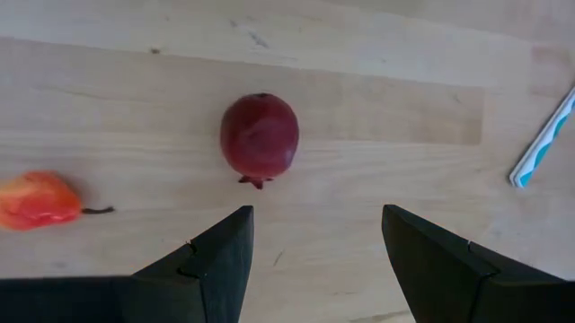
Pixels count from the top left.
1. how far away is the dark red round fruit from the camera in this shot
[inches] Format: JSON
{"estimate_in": 6.0}
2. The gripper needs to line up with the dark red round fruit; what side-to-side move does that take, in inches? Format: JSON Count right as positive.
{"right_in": -1.0}
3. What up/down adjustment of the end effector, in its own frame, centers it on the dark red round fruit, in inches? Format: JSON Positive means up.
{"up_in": 0.8}
